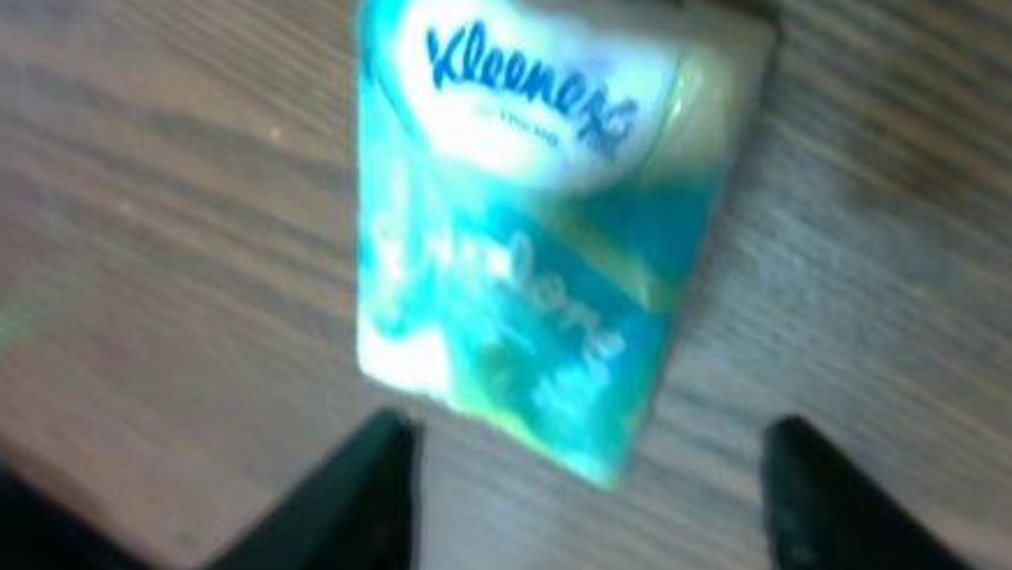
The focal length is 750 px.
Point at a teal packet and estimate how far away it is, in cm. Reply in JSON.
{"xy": [563, 75], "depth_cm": 9.2}
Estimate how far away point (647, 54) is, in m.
0.09
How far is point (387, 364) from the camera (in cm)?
12.2
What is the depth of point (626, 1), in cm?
9.8
